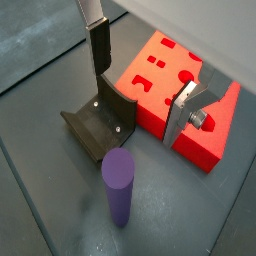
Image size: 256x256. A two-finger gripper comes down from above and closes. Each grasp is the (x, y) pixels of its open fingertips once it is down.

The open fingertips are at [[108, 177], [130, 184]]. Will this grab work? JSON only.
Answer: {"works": false, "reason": "too_narrow"}

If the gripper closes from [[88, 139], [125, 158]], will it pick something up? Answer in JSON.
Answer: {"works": false, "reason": "finger_hits_object"}

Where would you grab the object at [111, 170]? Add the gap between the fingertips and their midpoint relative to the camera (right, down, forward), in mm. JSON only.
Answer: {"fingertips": [[94, 185], [143, 179]], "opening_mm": 54, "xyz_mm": [-7, 46, 174]}

